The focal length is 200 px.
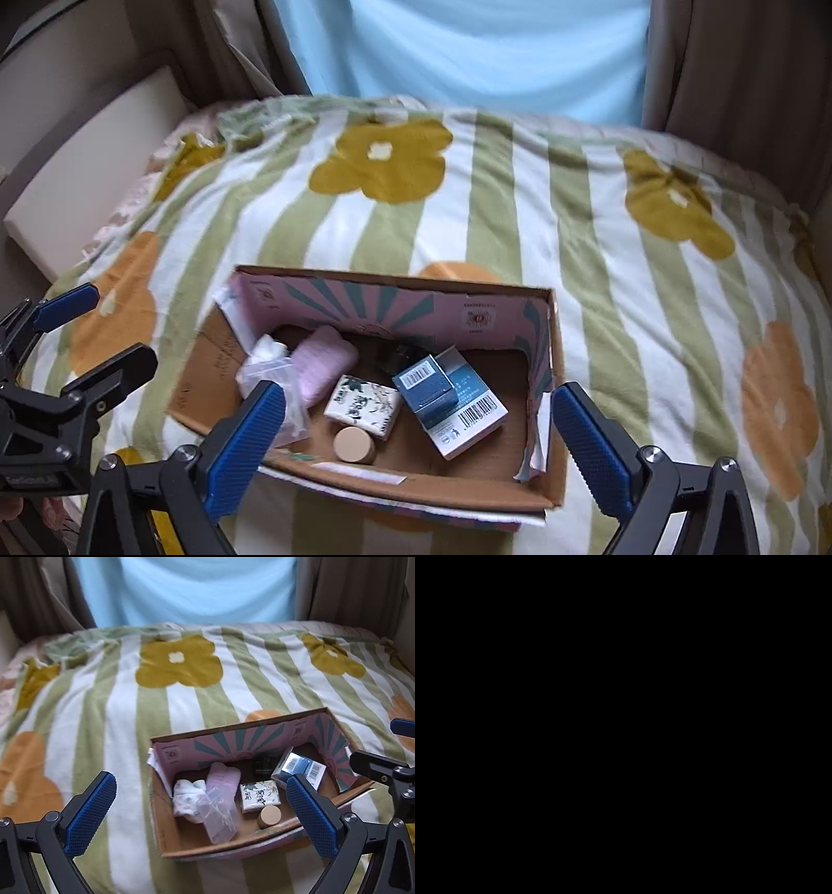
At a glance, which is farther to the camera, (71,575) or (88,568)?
(88,568)

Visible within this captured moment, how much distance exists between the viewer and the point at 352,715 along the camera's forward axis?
435 mm

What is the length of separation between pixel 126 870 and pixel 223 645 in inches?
24.72

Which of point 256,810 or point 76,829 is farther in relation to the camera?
point 256,810

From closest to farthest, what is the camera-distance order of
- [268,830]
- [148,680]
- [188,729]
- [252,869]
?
[268,830] < [252,869] < [188,729] < [148,680]

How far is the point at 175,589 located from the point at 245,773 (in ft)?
2.849

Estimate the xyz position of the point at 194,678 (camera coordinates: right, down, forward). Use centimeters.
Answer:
(-3.2, -12.2, 51.2)

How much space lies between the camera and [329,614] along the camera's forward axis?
778 millimetres

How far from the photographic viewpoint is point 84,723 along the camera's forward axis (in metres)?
0.364

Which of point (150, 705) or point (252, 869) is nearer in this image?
point (252, 869)

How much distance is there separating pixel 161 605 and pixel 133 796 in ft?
2.877

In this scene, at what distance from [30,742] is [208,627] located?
63.7 cm

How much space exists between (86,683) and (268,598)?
93.3 cm

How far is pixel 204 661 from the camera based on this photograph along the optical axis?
1.814 ft

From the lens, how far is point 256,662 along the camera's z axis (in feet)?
1.876

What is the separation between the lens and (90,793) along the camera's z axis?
8.6 centimetres

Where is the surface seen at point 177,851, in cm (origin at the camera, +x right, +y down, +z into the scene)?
(-3.8, 17.0, 23.4)

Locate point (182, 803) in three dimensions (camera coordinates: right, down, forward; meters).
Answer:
(-0.035, 0.111, 0.271)

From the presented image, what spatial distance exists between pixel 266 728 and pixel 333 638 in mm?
682

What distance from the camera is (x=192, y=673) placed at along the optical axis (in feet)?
1.712

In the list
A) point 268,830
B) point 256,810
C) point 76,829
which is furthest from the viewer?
point 256,810

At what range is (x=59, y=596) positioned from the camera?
20.46 inches

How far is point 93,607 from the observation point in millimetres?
750
